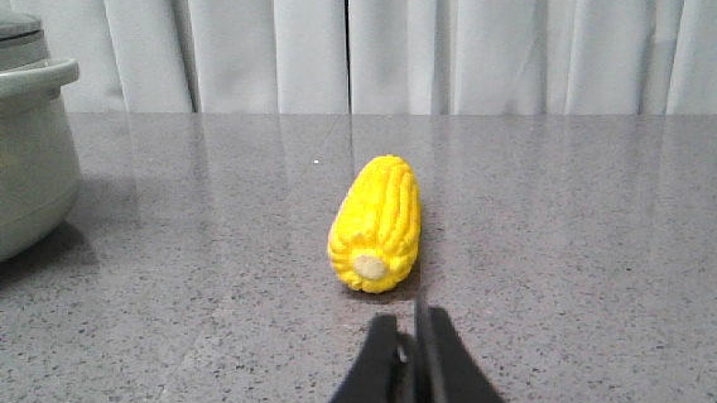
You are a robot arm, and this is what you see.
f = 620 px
Question: Moving the pot at pixel [41, 174] which way, left or right, would make it less off-centre in the picture?
Answer: Right

Question: If a hook dragged the pot at pixel [41, 174] horizontally until it reached the nearer side edge of the picture, would it move right or left?
Answer: Left

